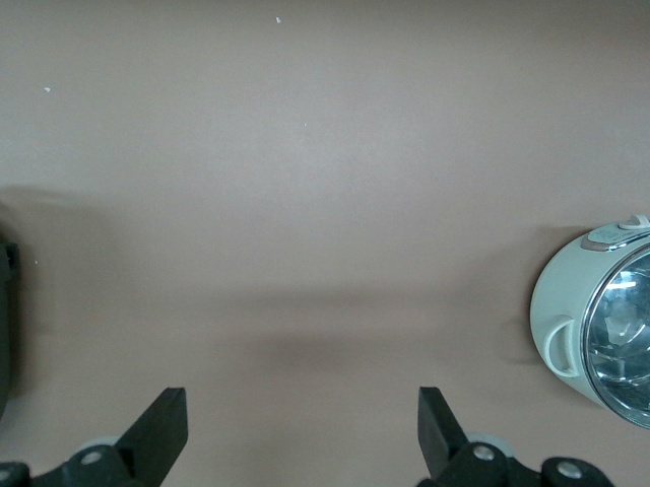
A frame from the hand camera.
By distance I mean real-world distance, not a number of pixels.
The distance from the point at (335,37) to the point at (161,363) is twenty-one inches.
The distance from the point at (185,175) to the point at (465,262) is seventeen inches.
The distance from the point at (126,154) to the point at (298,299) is thirteen inches.
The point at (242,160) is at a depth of twenty-two inches.
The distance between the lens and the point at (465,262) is twenty-three inches.
